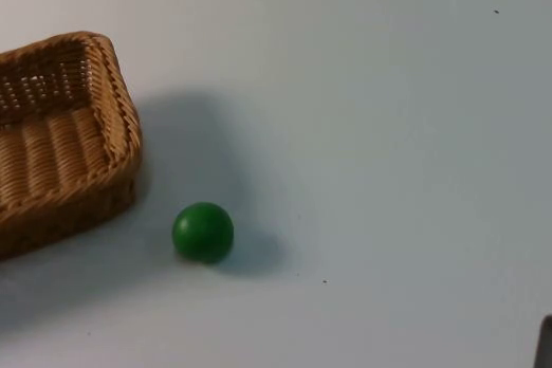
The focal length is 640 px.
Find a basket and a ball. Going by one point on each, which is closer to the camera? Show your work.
Basket: pixel (63, 135), depth ≈ 57.2 cm
Ball: pixel (203, 232), depth ≈ 45.6 cm
Comparison: 45.6 < 57.2
Closer: ball
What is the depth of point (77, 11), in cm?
73.3
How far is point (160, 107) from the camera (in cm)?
61.1
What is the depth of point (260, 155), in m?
0.556
